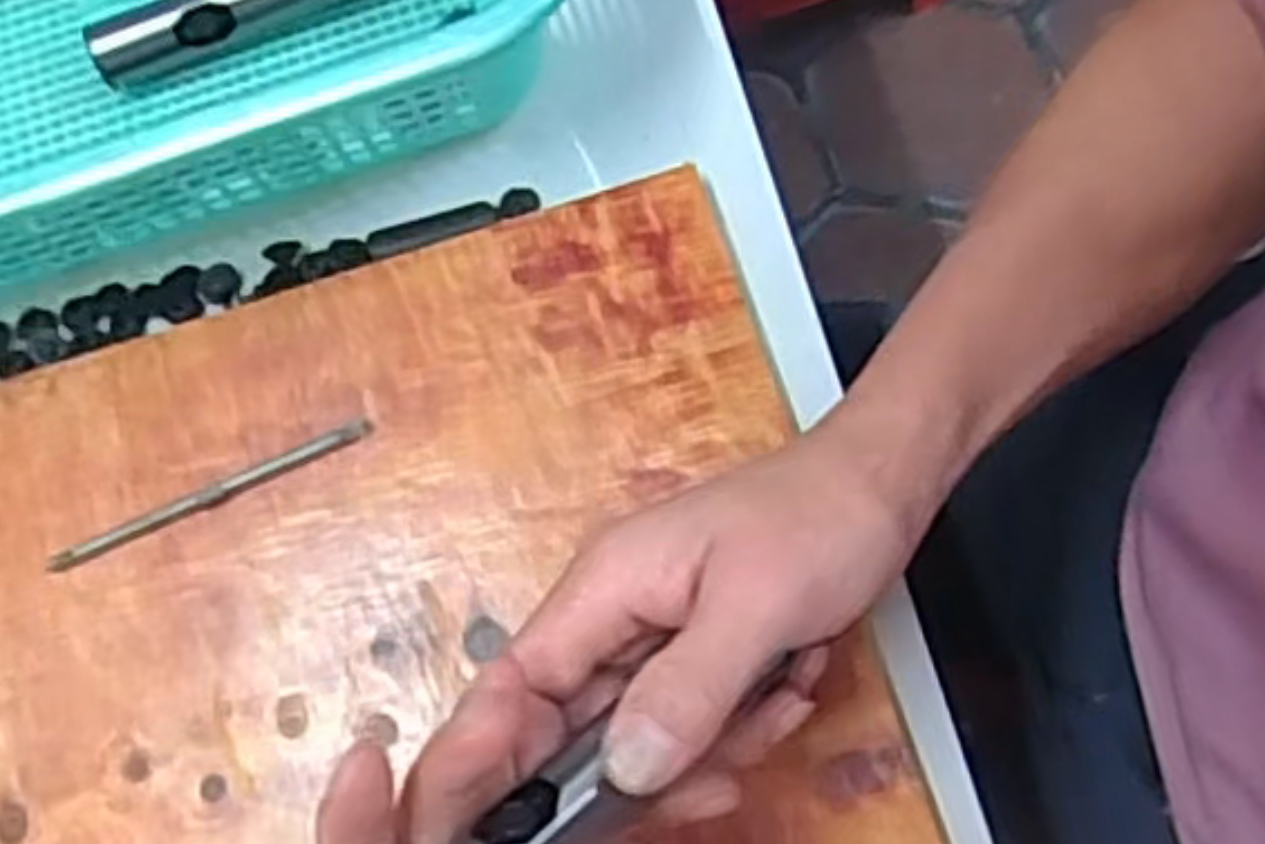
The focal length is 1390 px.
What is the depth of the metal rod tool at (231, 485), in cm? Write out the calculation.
Opposite edges: (51, 570), (372, 424)
Real size across the view ≈ 12.2 cm
Size in pixels = √((372 − 51)² + (570 − 424)²) = 353 px
Depth = focal length × real size ÷ size in pixels = 1390 × 12.2 ÷ 353 = 48.0 cm
